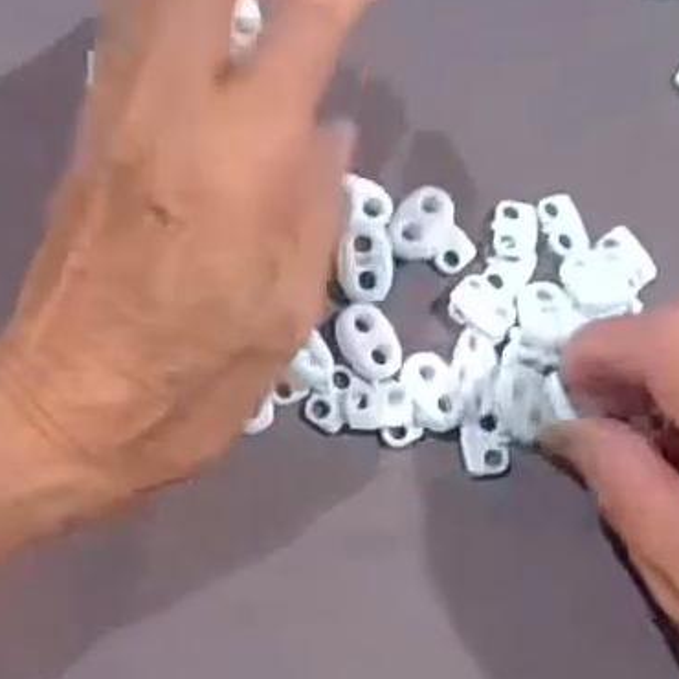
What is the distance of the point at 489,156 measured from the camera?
323mm

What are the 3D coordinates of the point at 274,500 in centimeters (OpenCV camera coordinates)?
(-2.1, 5.2, 33.5)

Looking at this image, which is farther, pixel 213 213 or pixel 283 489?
pixel 283 489

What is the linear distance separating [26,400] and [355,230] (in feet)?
0.36

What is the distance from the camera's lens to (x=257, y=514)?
0.33m

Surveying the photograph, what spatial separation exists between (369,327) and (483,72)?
9.0 cm

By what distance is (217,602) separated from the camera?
0.27 meters

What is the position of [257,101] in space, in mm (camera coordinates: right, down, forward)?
(-18, -51, 234)

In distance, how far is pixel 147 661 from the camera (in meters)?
0.26

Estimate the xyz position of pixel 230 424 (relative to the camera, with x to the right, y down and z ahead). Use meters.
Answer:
(-0.026, 0.020, 0.246)

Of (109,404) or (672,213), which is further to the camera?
(672,213)

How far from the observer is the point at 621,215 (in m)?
0.32

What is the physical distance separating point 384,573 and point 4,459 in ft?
0.36

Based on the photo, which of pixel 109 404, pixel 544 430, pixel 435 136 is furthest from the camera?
pixel 435 136

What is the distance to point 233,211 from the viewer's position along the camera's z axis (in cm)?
23.0

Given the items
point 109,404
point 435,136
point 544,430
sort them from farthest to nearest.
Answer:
point 435,136, point 544,430, point 109,404

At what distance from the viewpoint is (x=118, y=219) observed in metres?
0.24

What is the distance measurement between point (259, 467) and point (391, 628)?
79 millimetres

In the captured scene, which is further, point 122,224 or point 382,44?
point 382,44

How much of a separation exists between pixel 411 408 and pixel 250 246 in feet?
0.26

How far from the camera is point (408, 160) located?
1.038ft

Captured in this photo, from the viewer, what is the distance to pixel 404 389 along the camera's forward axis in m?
0.29

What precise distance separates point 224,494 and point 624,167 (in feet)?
0.51
